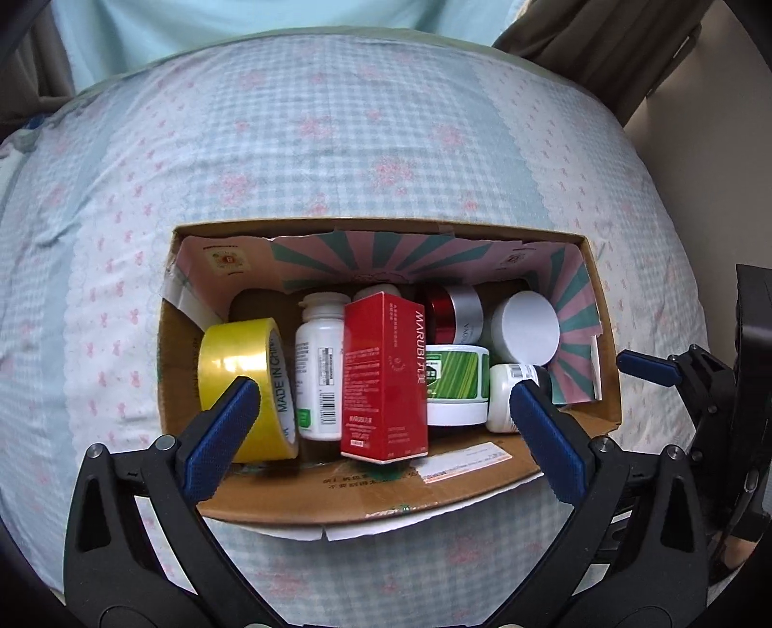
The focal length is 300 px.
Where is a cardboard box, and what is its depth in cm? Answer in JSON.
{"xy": [384, 336], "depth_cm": 17.6}
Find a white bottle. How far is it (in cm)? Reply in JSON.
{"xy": [320, 334], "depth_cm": 20.1}
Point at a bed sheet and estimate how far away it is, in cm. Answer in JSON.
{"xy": [304, 123], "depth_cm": 30.5}
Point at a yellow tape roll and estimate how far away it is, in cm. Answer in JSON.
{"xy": [247, 347], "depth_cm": 15.1}
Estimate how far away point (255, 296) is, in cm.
23.3
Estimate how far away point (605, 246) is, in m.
0.349
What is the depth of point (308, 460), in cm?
20.8
